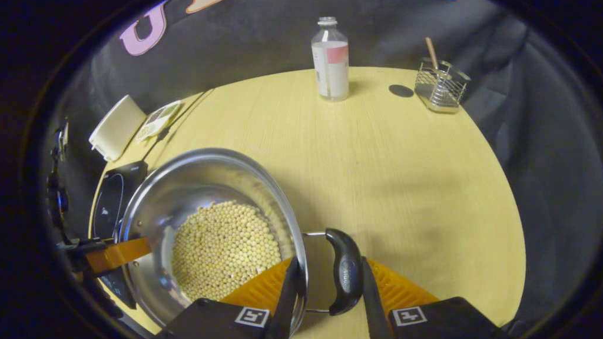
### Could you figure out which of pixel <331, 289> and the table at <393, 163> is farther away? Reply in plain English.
Probably the table at <393, 163>.

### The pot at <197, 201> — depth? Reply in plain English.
Looks like 25 cm.

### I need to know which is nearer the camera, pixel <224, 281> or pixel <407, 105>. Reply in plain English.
That would be pixel <224, 281>.

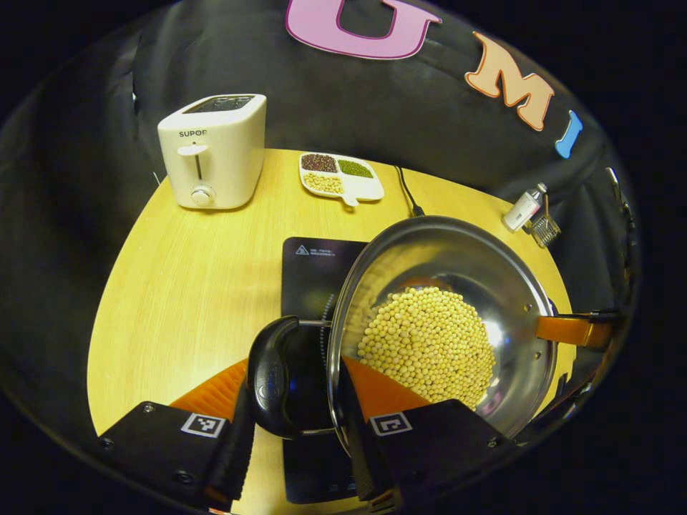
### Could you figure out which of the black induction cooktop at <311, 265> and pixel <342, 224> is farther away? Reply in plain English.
Probably pixel <342, 224>.

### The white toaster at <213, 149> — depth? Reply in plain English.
Looks like 20 cm.

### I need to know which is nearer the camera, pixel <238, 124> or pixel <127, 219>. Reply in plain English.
That would be pixel <238, 124>.

